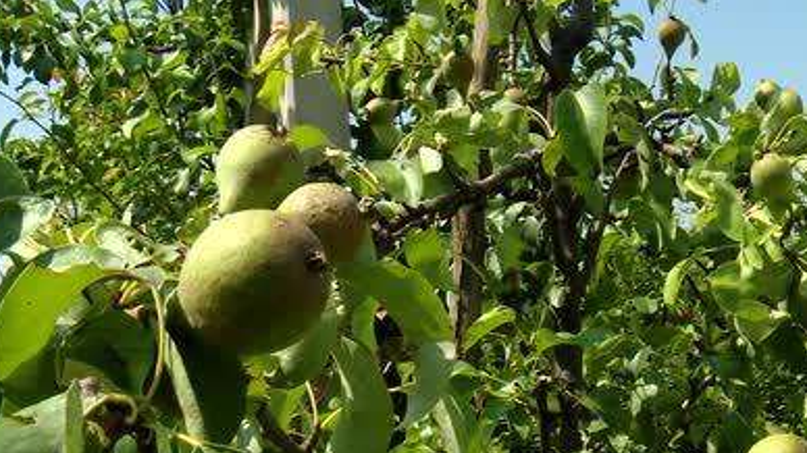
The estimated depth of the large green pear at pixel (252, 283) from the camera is 62.4 cm.
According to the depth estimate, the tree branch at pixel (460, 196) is 111.3 cm from the camera.
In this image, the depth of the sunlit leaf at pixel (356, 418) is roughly 74.6 cm.
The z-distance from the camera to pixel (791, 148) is 112.3 cm.
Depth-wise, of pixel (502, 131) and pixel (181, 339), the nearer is pixel (181, 339).
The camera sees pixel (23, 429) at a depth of 58.4 cm.
